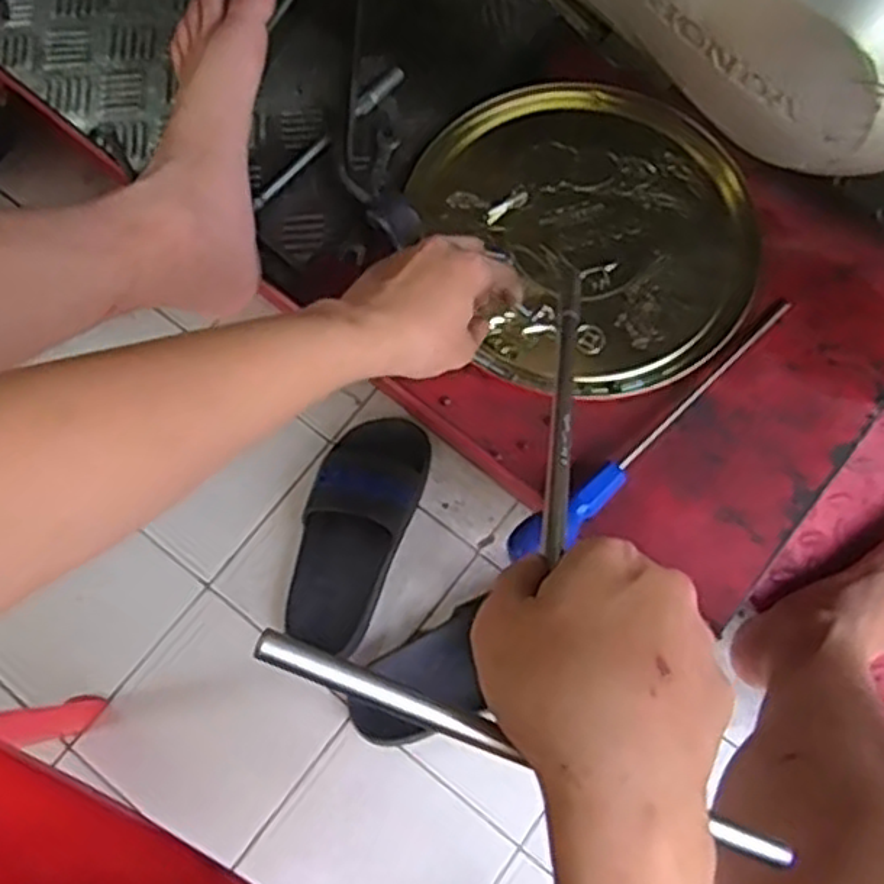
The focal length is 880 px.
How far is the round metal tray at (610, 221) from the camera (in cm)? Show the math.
Opposite edges: (406, 199), (751, 201)
Physical span ≈ 25.8 cm
Apparent span = √((751 - 406)² + (201 - 199)²) = 345 px
Distance = focal length · physical span / apparent span = 880 · 25.8 / 345 = 65.8 cm
